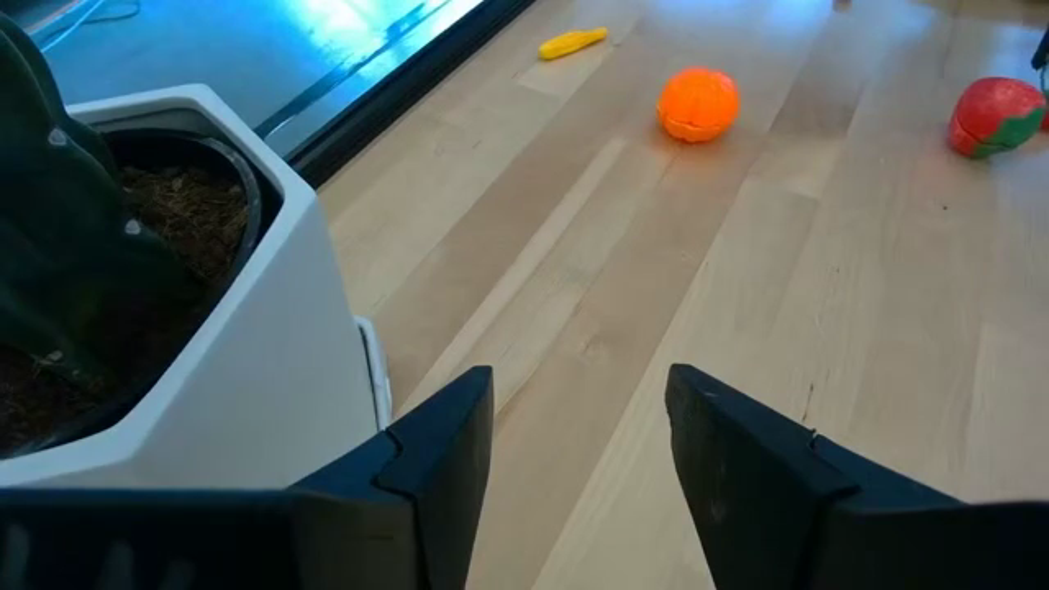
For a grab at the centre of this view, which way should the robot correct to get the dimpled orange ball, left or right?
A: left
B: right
B
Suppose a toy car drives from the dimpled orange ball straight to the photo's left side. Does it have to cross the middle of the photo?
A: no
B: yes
B
